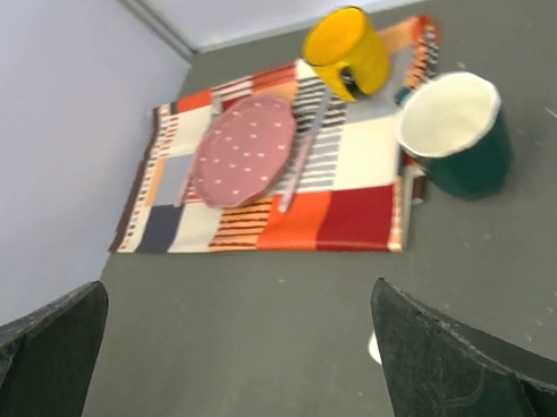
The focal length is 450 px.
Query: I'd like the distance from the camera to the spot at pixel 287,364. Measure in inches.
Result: The depth is 19.8 inches.
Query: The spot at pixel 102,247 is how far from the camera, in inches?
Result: Close to 33.6 inches.
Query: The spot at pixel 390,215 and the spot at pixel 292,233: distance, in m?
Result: roughly 0.129 metres
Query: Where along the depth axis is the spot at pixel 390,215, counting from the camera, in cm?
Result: The camera is 49.6 centimetres from the spot at pixel 390,215.
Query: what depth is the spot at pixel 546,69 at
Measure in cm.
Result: 48.0 centimetres, roughly.
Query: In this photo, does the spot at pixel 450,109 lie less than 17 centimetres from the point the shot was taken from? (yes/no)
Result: No
